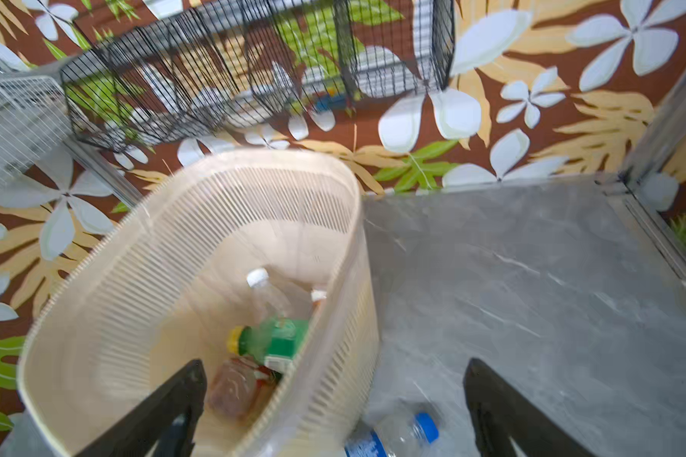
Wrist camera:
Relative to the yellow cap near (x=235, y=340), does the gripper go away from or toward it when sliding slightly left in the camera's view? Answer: toward
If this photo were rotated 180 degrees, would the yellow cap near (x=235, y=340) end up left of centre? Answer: no
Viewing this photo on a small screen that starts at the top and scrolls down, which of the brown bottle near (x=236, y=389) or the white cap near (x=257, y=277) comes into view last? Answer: the brown bottle
